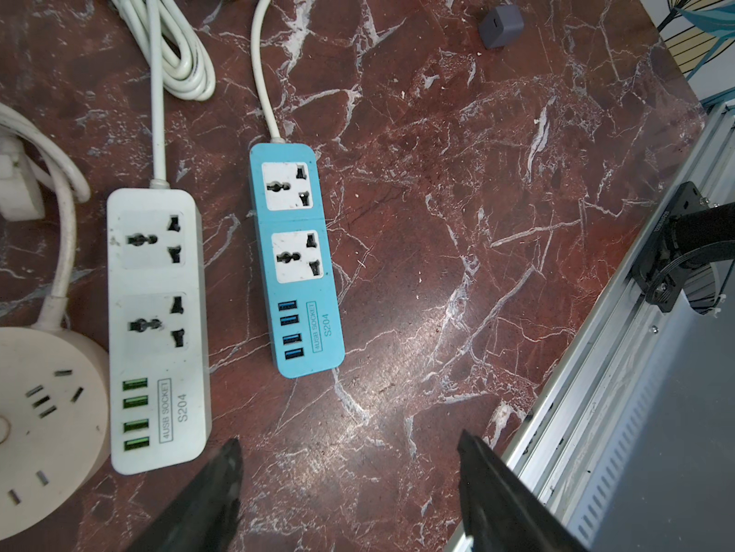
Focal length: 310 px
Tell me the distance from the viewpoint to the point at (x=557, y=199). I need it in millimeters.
378 millimeters

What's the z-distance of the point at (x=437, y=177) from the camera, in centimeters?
31.6 centimeters

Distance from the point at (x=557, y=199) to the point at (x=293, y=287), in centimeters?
33.3 centimeters

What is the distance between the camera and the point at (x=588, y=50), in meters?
0.444 meters

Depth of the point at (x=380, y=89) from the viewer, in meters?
0.304 meters

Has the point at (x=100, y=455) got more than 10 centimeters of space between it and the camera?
Yes

